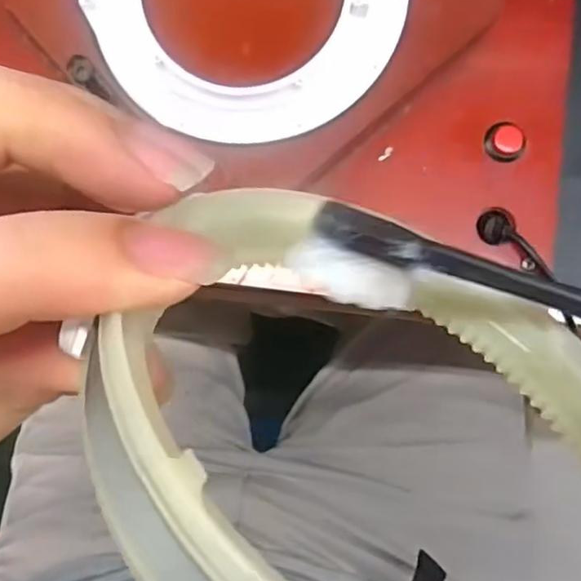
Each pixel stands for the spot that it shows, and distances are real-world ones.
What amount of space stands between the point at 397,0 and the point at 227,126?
88 mm

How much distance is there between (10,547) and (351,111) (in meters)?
0.420

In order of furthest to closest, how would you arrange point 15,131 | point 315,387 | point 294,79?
point 315,387 → point 294,79 → point 15,131

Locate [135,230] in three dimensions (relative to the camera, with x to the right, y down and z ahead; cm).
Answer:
(-2.5, -0.9, 10.0)

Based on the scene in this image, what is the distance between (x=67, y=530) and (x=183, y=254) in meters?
0.415

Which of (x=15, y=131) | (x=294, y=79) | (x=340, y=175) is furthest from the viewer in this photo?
(x=340, y=175)

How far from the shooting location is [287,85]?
0.886ft

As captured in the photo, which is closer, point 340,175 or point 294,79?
point 294,79

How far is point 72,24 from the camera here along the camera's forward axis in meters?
0.269

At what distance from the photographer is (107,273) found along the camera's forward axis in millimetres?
95

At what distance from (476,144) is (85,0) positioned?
0.184m

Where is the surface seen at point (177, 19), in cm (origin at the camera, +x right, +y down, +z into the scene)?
(-4.8, -11.3, 27.0)

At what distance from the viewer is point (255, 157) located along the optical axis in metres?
0.270

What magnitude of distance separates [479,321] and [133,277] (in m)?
0.108

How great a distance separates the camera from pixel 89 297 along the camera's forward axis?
94 millimetres

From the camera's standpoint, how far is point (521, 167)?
0.309 m

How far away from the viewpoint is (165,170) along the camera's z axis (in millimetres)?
111

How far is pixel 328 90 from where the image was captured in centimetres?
27.0

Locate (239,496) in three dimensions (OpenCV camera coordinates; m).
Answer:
(-0.037, 0.144, 0.445)

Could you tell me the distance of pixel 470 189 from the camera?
306mm

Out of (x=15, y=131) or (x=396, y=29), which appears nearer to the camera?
(x=15, y=131)

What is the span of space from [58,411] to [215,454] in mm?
138

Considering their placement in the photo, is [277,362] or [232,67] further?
[277,362]
